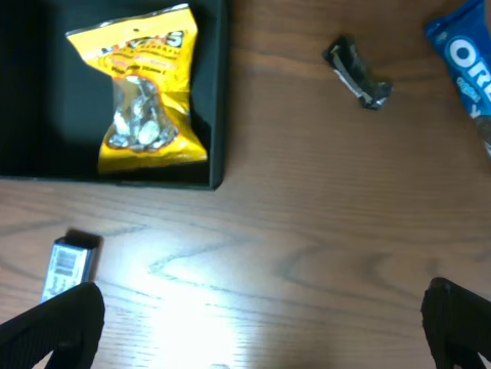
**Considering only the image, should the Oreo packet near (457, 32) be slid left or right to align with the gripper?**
left

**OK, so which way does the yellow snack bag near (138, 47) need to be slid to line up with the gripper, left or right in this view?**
right

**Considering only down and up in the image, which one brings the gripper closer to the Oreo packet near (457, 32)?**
up

